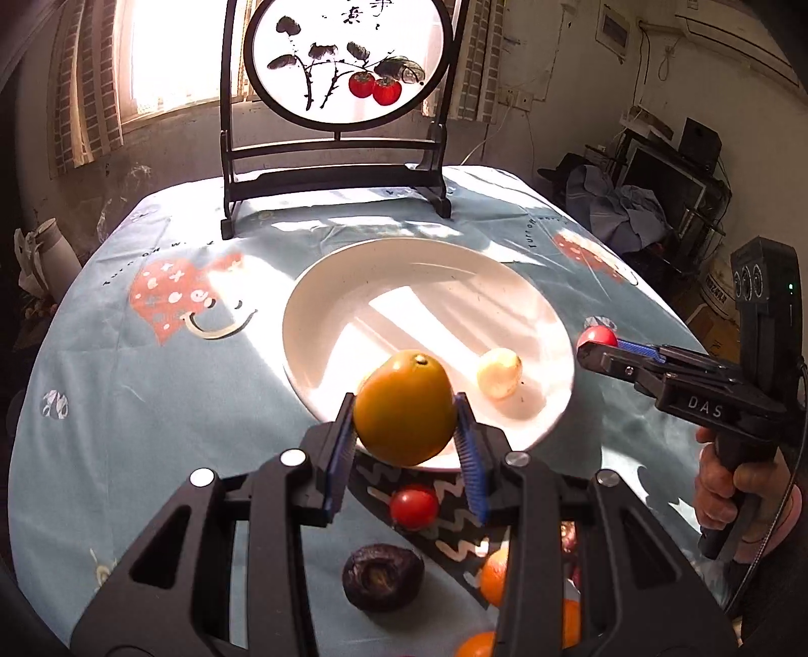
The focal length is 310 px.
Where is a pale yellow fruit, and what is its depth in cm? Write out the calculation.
Position in the image: (499, 374)
Edge pixels: (499, 347), (499, 400)
Span in pixels = 400 - 347 = 53 px
Real span: about 4.1 cm
Distance from the camera = focal length * real span / span in pixels = 310 * 4.1 / 53 = 24.0 cm
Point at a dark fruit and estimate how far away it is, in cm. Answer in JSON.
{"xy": [382, 576], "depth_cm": 12.5}
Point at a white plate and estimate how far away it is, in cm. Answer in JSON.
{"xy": [404, 269], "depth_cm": 33.7}
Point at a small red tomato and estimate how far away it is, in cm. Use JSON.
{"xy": [413, 507], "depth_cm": 15.7}
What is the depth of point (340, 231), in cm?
39.5
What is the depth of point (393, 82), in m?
0.358
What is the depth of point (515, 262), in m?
0.397
